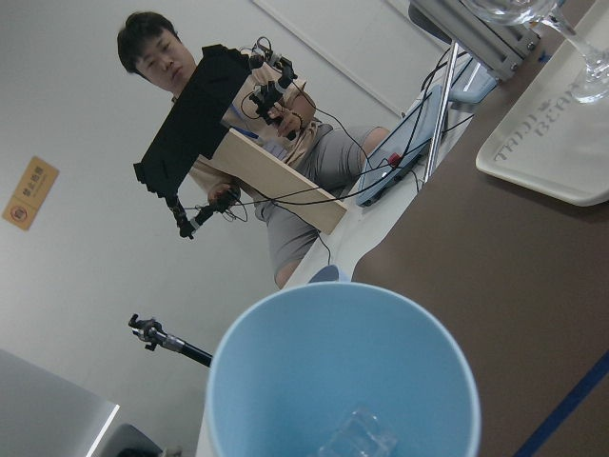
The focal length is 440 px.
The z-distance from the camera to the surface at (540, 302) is 34 centimeters.
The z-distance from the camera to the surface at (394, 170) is 100 centimeters.
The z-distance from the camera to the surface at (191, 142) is 117 centimeters.
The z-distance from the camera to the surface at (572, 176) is 38 centimeters.
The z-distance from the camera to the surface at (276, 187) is 122 centimeters.
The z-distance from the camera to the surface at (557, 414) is 28 centimeters.
